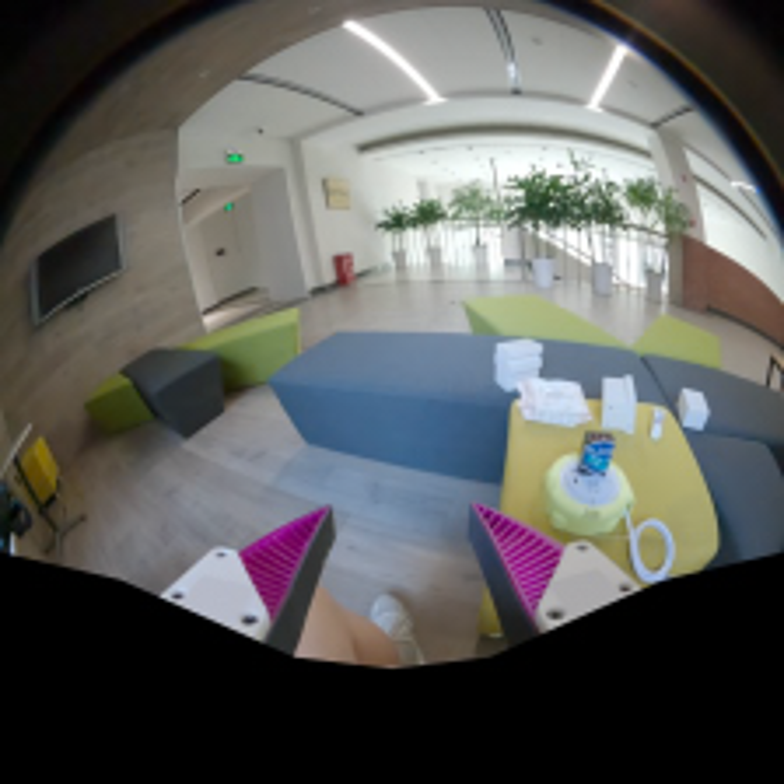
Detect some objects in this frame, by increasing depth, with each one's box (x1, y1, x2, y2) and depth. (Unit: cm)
- light green round container: [546, 452, 634, 536], 32.8 cm
- blue snack packet: [578, 430, 616, 476], 33.8 cm
- white box: [602, 374, 637, 434], 47.4 cm
- white tissue pack: [518, 378, 592, 427], 54.5 cm
- white tissue pack: [494, 340, 542, 392], 71.8 cm
- dark blue bench: [270, 332, 665, 483], 84.2 cm
- green bench: [462, 294, 626, 346], 126.9 cm
- green bench: [84, 308, 301, 434], 179.2 cm
- potted green plant: [588, 178, 626, 298], 272.0 cm
- potted green plant: [504, 168, 567, 287], 307.0 cm
- yellow sign: [322, 178, 350, 210], 489.1 cm
- potted green plant: [448, 182, 494, 262], 509.5 cm
- red fire extinguisher box: [332, 252, 354, 287], 511.2 cm
- potted green plant: [410, 200, 448, 266], 537.6 cm
- potted green plant: [374, 206, 413, 266], 569.7 cm

